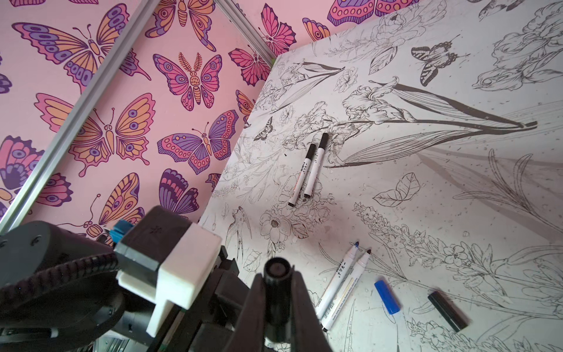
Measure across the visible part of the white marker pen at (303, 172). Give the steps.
Physical size ≈ 13.7 cm
Edges: (290, 206), (314, 144)
Size in pixels = √((314 − 290)² + (206 − 144)²) = 66 px
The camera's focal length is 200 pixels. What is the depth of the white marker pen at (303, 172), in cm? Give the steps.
Distance from the camera = focal length × physical size ÷ size in pixels = 200 × 13.7 ÷ 66 = 41.5 cm
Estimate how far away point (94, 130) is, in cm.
52.3
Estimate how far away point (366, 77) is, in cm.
42.6
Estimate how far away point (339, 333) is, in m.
0.28
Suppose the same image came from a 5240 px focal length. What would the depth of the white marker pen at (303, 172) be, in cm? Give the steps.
Distance from the camera = focal length × physical size ÷ size in pixels = 5240 × 13.7 ÷ 66 = 1087.7 cm
